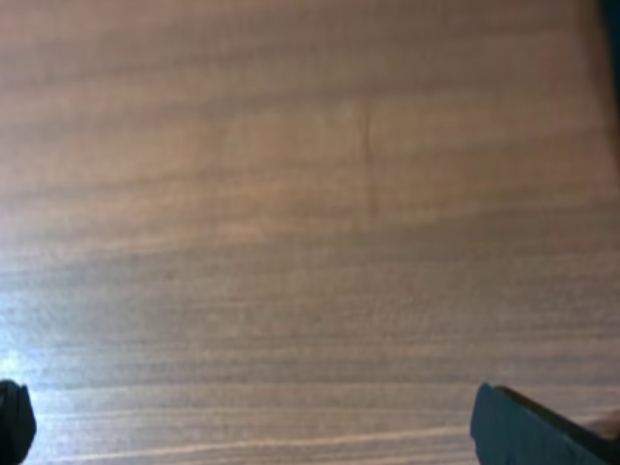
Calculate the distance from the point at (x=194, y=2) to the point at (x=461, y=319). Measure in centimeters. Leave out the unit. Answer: 32.1
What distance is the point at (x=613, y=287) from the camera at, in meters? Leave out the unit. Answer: 0.294
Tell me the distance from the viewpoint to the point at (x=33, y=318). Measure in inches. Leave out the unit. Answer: 11.1
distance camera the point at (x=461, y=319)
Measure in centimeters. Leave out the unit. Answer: 28.6
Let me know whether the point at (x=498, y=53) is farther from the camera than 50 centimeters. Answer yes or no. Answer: no
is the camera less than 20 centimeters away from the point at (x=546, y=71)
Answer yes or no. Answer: no
